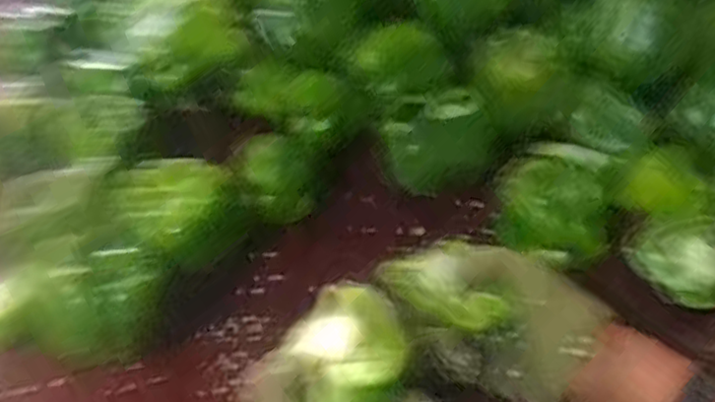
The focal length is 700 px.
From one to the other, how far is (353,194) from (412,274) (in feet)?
0.453

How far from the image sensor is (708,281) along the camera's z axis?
555mm

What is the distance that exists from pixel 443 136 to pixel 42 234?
1.069ft

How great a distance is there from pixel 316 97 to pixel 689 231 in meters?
0.329

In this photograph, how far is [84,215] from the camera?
53.1 cm

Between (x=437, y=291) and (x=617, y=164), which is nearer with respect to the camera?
(x=437, y=291)

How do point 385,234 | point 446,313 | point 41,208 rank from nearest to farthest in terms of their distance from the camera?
point 446,313, point 41,208, point 385,234

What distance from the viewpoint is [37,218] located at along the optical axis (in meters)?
0.529

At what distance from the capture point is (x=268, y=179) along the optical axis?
0.579 metres

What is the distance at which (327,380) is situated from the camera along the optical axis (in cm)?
41.5

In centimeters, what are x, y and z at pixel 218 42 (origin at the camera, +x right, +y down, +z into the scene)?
(-12.3, -13.9, 62.0)

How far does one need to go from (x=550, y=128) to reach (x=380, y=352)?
31.1 cm

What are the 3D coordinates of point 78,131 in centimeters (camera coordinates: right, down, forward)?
(-23.8, -5.9, 60.1)

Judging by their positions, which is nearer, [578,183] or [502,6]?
[578,183]

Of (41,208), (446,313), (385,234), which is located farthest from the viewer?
(385,234)

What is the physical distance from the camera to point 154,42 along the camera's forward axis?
0.613 m

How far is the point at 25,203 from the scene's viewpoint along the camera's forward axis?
21.15 inches

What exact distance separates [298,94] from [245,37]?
0.070 meters

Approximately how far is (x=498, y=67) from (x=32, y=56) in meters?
0.437

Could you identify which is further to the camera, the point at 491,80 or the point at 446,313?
the point at 491,80

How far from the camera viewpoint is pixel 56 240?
0.526m

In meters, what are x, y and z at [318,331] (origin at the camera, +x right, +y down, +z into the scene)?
(-0.024, 0.081, 0.436)

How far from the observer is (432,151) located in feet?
1.977
